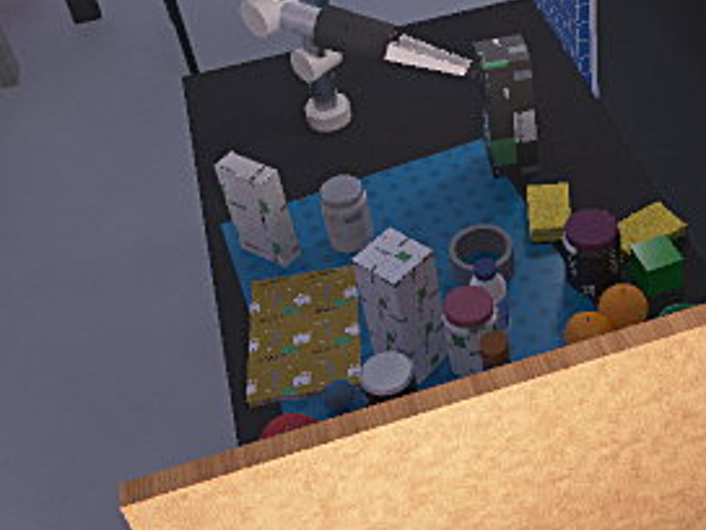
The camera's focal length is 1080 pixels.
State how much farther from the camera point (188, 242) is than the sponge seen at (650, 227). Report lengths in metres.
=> 1.29
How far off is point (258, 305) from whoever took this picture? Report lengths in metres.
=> 1.59
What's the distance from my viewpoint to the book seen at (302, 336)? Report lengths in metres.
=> 1.54
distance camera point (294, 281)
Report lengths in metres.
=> 1.61
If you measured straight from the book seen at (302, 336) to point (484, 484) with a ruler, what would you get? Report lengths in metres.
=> 0.69
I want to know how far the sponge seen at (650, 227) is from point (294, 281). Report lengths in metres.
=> 0.53
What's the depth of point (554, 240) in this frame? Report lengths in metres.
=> 1.58
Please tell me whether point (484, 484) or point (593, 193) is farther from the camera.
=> point (593, 193)
